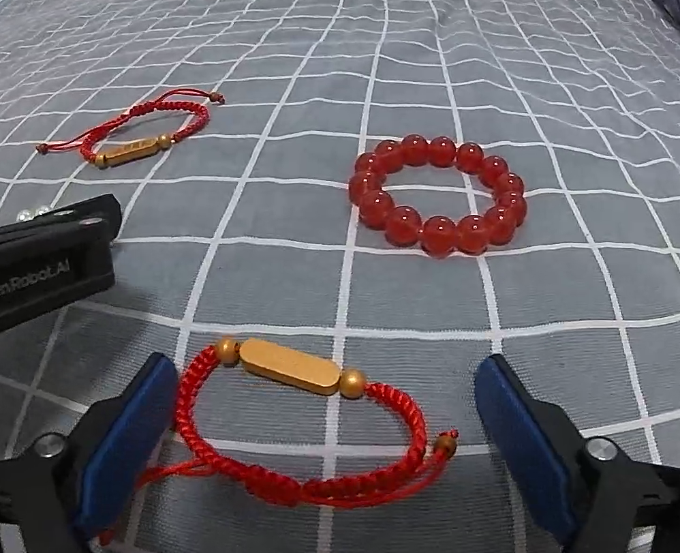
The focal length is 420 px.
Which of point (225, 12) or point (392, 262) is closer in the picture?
point (392, 262)

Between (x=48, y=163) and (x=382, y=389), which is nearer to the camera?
(x=382, y=389)

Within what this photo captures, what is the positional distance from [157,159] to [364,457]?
0.555ft

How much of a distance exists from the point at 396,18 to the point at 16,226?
0.371 metres

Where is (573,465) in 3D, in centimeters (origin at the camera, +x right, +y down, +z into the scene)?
(4.5, 3.7, 6.6)

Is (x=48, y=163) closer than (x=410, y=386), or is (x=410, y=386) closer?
(x=410, y=386)

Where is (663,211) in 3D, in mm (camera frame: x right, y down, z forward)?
(165, -30, 165)

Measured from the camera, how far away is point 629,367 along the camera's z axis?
4.47 inches

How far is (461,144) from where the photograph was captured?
19.6 centimetres

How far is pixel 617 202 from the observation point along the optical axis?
168 mm

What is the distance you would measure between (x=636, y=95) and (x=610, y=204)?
0.191m

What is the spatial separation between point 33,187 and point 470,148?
0.228 metres

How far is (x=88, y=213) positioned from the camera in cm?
14.0

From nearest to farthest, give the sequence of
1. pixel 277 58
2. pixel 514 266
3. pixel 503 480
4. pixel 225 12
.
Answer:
1. pixel 503 480
2. pixel 514 266
3. pixel 277 58
4. pixel 225 12

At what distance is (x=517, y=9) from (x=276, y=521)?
20.95 inches

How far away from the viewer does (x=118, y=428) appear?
0.074 meters

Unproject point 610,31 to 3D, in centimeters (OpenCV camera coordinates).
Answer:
(34.3, -29.8, 37.7)

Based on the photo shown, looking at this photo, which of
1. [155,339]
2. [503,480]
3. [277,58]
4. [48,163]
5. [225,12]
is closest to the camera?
[503,480]

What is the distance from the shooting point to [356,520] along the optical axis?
9.0 cm

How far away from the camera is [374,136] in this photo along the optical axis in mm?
200

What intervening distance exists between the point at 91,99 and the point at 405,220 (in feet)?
0.809

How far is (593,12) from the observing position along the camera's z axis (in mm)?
425

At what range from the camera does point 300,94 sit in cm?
23.2
